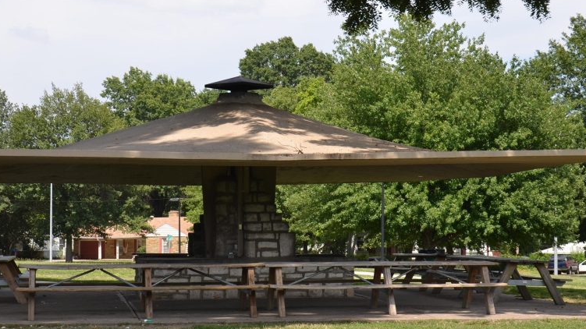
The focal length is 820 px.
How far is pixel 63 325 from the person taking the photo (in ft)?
32.2

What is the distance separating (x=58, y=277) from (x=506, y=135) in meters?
14.0

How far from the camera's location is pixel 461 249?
40.5 metres

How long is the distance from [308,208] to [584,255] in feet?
102

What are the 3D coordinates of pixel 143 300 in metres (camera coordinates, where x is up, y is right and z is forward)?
(-2.11, -2.33, 12.61)

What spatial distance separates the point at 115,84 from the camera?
69886 mm

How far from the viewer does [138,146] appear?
12.1 metres

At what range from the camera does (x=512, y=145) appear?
2411 centimetres

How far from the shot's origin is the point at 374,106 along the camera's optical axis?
25.5 metres

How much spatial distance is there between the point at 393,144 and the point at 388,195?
1069 cm

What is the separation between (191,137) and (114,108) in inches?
2315

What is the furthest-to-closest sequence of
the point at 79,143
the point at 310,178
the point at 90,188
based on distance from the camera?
the point at 90,188
the point at 310,178
the point at 79,143

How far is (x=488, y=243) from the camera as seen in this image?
84.4 feet

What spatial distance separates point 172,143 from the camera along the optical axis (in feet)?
40.8

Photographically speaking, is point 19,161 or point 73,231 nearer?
point 19,161

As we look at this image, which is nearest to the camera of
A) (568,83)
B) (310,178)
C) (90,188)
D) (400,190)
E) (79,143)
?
(79,143)

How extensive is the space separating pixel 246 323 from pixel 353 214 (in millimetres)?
14916

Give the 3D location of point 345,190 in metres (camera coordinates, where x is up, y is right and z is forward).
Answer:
(-0.80, 1.60, 25.19)

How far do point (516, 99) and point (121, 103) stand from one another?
49.9 meters

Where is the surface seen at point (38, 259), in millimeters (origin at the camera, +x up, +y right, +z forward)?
(-7304, -19607, 62461)

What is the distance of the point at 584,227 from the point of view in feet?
144

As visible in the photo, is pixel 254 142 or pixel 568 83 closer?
pixel 254 142

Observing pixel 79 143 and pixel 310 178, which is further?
pixel 310 178
